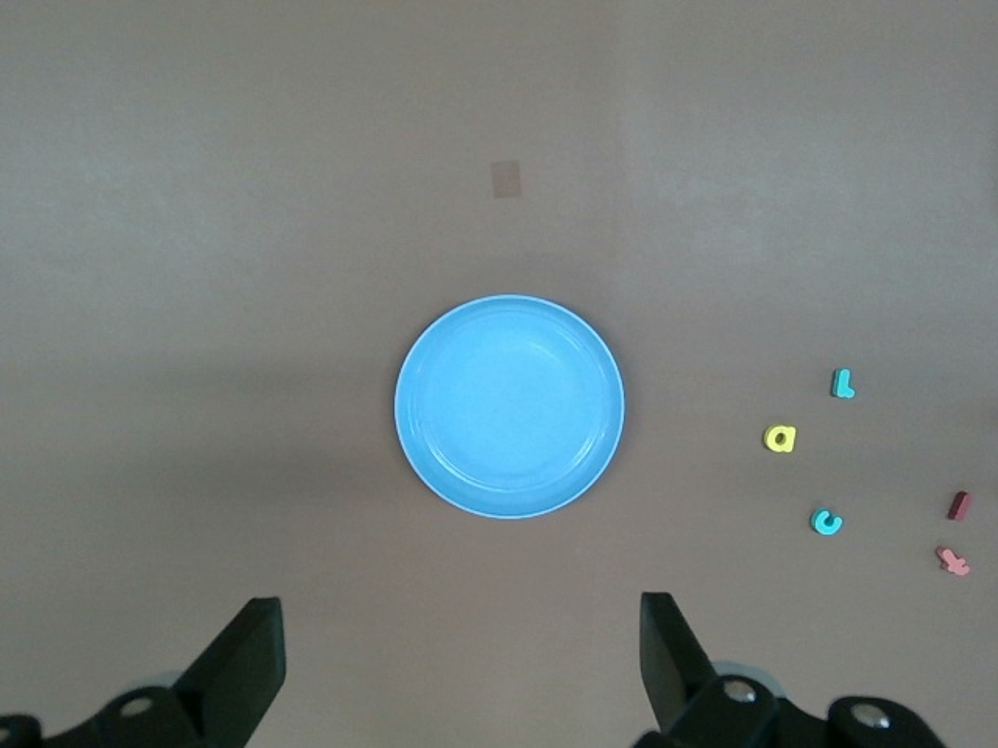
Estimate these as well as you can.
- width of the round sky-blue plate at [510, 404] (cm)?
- Around 20.0 centimeters.
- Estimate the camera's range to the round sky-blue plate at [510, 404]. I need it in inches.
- Around 21.3 inches.
